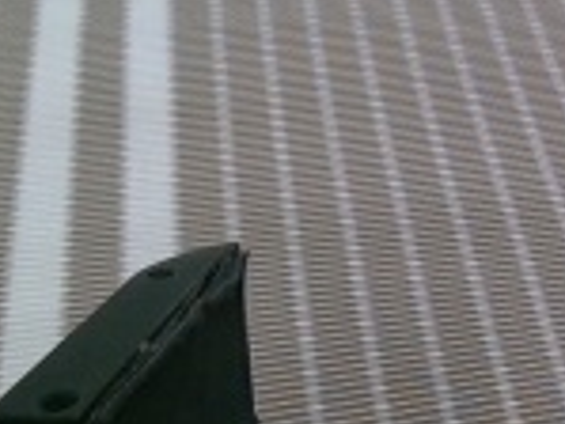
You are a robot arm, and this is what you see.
<question>What's the distance from my viewpoint to the surface at (301, 255)?
[a] 12.4 inches [b] 7.3 inches</question>
<answer>[b] 7.3 inches</answer>
<question>How far into the scene is the surface at (157, 380), counting from the camera?
[a] 5.7 inches [b] 3.1 inches [c] 10.4 inches [d] 1.7 inches</question>
<answer>[b] 3.1 inches</answer>
<question>From the camera, how far is the surface at (127, 266)?
[a] 7.4 inches [b] 12.6 inches [c] 36.5 inches [d] 21.4 inches</question>
<answer>[a] 7.4 inches</answer>
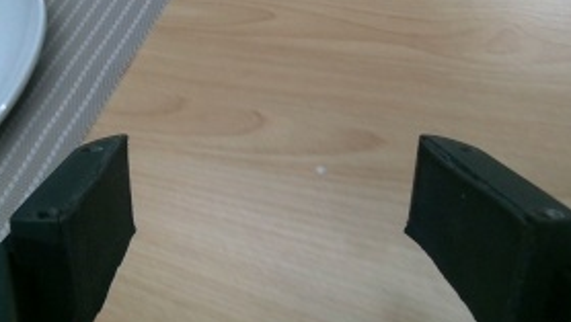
<question>What's the distance from my viewpoint to the surface at (189, 72)?
[a] 18.1 inches [b] 6.0 inches [c] 12.5 inches [d] 8.6 inches</question>
<answer>[d] 8.6 inches</answer>
<question>How far into the scene is the surface at (502, 214), counting from the camera?
[a] 1.1 inches [b] 0.7 inches [c] 3.0 inches [d] 1.8 inches</question>
<answer>[c] 3.0 inches</answer>
<question>From the camera, how far is the surface at (335, 81)?
[a] 12.3 inches [b] 7.9 inches</question>
<answer>[b] 7.9 inches</answer>
